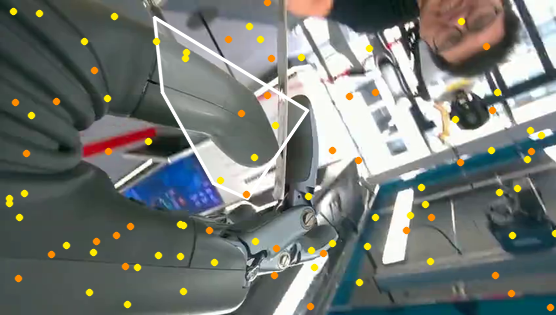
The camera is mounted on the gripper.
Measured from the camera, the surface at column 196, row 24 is 8 ft away.
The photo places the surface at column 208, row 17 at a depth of 8 ft.
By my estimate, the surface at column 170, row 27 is 7 ft from the camera.
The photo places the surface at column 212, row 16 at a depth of 8 ft.
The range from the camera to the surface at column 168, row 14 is 7 ft.
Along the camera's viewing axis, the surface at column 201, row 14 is 7 ft out.
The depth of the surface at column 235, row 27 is 9 ft.
